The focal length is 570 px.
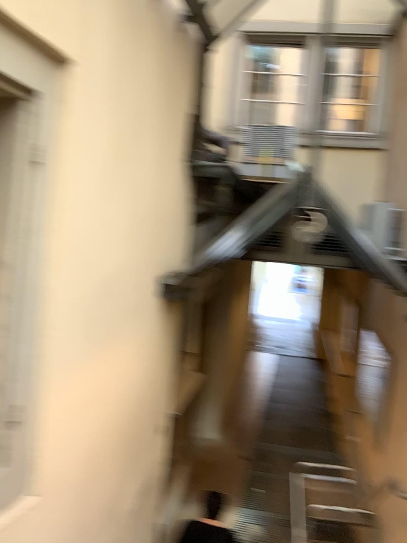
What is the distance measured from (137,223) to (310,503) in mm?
2709

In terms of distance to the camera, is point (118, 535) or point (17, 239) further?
point (118, 535)

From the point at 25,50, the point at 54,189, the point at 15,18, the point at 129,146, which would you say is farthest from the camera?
the point at 129,146

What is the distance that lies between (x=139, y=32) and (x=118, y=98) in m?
0.47

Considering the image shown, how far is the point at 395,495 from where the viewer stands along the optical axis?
11.4 ft

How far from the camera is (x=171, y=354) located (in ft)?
14.8

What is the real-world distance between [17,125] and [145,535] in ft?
10.2

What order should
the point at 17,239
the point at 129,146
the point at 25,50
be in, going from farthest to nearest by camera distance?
the point at 129,146, the point at 17,239, the point at 25,50

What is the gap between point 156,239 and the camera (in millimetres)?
3741

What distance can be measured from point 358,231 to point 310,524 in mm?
2314

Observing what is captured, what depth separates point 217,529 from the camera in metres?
4.12

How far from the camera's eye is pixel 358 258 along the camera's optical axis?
4.41 meters

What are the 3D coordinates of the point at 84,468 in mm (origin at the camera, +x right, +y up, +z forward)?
(-605, -999, 2894)

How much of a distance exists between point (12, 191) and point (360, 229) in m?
3.11

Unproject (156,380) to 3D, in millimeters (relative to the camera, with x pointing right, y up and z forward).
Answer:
(-341, -784, 4087)

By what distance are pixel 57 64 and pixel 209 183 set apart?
7.83 feet

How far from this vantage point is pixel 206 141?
425 centimetres

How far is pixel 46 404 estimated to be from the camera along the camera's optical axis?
7.92 feet

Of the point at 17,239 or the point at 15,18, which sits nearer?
the point at 15,18

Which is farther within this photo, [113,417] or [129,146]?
[113,417]

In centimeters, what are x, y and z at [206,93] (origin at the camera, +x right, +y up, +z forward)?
(2, 133, 423)

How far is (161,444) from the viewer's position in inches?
169

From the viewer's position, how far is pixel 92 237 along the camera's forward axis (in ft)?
8.74
